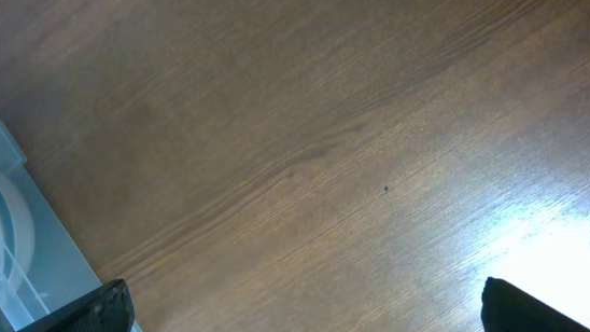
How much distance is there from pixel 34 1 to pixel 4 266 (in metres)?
0.328

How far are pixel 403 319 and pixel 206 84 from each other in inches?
13.59

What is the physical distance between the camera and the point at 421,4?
389mm

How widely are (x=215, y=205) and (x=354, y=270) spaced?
0.173 m

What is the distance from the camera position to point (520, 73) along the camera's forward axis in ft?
1.232

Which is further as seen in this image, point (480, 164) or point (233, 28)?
point (233, 28)

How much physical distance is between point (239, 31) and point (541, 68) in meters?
0.336

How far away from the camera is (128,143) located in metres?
0.415

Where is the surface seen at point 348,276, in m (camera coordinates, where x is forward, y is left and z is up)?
(0.385, -0.059, -0.123)

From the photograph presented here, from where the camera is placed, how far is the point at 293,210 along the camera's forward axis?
0.393 meters

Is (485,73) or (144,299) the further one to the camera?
(144,299)

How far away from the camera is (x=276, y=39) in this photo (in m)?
0.403

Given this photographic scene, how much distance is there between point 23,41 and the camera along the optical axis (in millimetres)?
434

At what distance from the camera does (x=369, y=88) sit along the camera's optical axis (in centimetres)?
39.1

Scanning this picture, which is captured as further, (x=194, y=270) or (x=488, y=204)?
(x=194, y=270)

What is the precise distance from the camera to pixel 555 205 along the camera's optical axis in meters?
0.367

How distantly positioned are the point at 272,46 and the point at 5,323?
0.459 meters

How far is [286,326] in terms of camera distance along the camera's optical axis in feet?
1.276

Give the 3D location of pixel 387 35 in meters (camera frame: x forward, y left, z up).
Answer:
(0.391, -0.103, 0.146)

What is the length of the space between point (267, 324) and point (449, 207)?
24.1cm

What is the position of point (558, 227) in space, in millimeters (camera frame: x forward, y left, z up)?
(366, -282, -66)
